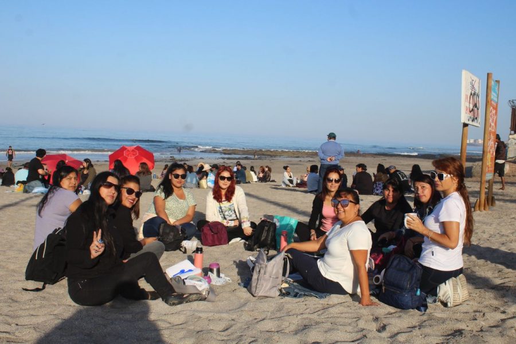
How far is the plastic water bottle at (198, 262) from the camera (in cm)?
524.6
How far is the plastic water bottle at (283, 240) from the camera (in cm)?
605.7
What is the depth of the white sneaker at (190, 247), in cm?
657.8
